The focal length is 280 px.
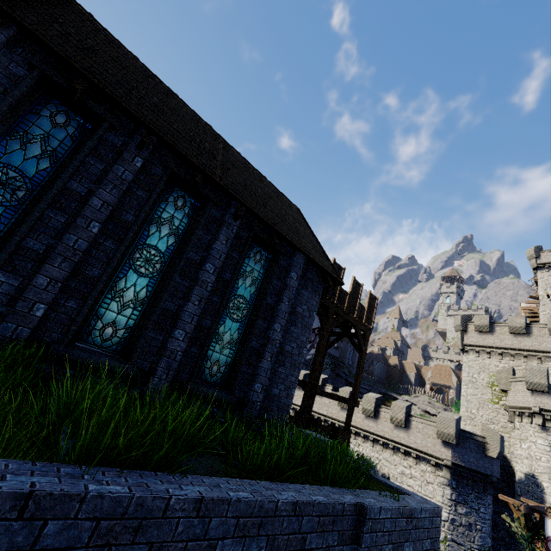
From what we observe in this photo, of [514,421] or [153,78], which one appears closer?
[153,78]

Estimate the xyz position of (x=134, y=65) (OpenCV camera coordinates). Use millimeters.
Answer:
(-4295, -6397, 8406)

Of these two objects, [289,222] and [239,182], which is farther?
[289,222]

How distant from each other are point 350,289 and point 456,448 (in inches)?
693

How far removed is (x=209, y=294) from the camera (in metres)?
7.88

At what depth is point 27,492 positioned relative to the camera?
2008mm

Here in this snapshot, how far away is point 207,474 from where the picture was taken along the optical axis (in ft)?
11.8

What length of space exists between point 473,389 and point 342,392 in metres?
13.7

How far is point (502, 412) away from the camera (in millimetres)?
26781

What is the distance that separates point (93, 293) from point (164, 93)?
6.96m

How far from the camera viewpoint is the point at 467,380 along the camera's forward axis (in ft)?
98.1

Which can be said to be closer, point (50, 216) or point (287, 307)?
point (50, 216)

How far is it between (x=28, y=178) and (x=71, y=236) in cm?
148

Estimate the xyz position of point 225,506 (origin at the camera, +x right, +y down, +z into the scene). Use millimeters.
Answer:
(-539, 2519, 3002)

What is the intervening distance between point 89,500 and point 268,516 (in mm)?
2109

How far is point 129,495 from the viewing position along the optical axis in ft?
7.95

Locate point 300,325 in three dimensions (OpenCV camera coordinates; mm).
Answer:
(929, 1874, 10430)

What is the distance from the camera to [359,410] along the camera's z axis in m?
28.6

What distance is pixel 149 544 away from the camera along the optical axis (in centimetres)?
249

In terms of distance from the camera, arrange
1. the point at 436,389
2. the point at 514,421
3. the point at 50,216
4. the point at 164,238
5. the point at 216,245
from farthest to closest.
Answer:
the point at 436,389 → the point at 514,421 → the point at 216,245 → the point at 164,238 → the point at 50,216

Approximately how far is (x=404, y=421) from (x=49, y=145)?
2972 centimetres

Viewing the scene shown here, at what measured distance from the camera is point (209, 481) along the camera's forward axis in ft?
10.7

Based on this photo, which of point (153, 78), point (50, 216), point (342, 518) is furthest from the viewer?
point (153, 78)
